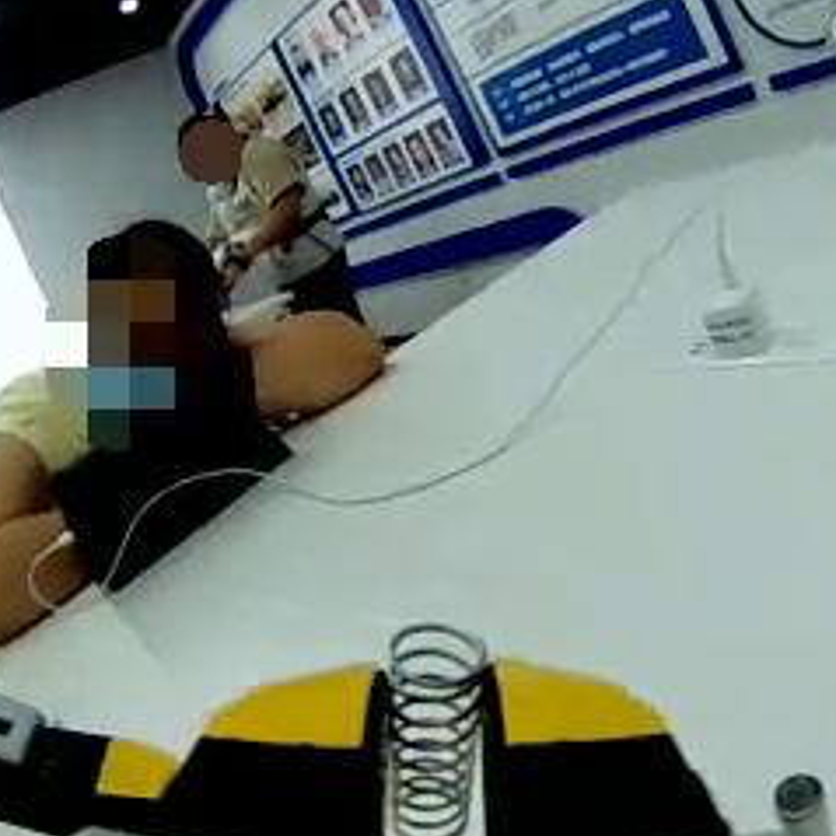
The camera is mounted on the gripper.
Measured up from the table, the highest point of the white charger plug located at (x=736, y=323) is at 4.0 centimetres.
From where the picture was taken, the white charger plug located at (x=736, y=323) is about 45.1 centimetres away.
